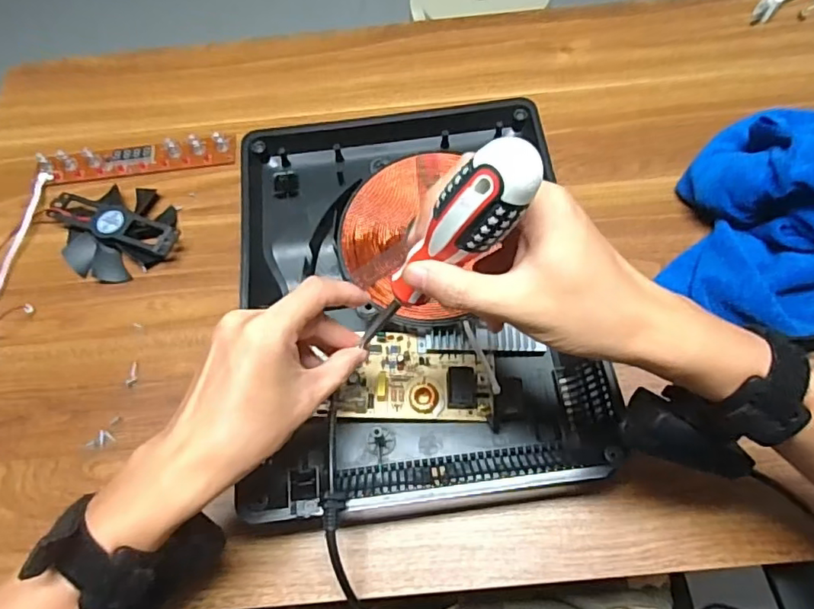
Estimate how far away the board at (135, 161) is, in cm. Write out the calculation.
Edges: (36, 170), (236, 147)
Real size ≈ 20.7 cm
Apparent size = √((236 − 36)² + (170 − 147)²) = 201 px
Focal length ≈ 570 px
Depth = focal length × real size / apparent size = 570 × 20.7 / 201 = 58.7 cm
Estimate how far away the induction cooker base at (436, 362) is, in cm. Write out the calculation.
Edges: (423, 110), (423, 512)
Real size ≈ 33.9 cm
Apparent size = 512 − 110 = 402 px
Depth = focal length × real size / apparent size = 570 × 33.9 / 402 = 48.1 cm
